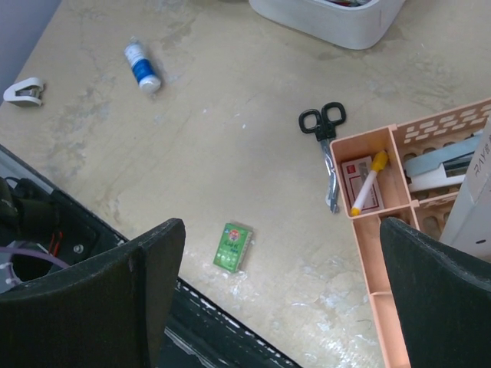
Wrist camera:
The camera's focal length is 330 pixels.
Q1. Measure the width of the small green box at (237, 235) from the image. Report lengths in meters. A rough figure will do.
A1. 0.04m

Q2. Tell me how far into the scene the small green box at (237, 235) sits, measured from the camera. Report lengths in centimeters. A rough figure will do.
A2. 44cm

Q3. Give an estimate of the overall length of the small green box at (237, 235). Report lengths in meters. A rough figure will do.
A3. 0.06m

